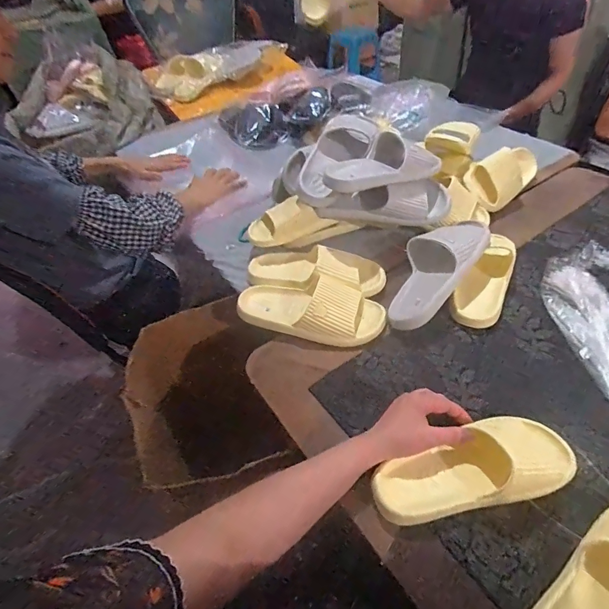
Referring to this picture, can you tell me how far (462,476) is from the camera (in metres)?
0.482

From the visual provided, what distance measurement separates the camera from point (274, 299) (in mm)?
711

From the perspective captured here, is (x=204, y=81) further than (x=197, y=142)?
Yes

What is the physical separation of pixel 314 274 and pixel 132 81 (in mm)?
1086

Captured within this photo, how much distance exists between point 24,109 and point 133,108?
396 millimetres

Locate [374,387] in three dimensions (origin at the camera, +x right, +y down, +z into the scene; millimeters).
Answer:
(107, 126, 600)

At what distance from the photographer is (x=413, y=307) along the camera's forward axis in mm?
665

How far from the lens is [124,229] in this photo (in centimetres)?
72.7

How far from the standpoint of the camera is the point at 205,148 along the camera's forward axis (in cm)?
114.4

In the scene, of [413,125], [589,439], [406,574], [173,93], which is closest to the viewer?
[406,574]

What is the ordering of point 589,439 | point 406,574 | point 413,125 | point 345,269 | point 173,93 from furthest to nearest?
point 173,93, point 413,125, point 345,269, point 589,439, point 406,574

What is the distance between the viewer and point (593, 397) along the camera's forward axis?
1.826ft

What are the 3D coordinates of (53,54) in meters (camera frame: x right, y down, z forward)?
(-0.818, -0.815, 1.332)

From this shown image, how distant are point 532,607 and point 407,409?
0.229 metres

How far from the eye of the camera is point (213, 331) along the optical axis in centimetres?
85.3

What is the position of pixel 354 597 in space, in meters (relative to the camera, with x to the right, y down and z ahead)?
(0.056, 0.325, 0.436)

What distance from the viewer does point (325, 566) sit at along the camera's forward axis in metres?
0.447

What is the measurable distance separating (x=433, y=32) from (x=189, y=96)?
4.209ft

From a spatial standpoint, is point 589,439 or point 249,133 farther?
point 249,133

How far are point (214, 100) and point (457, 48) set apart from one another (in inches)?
52.60

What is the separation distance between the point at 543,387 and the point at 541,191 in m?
0.571

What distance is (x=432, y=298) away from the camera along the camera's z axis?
2.156ft

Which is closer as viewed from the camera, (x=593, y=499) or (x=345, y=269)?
(x=593, y=499)
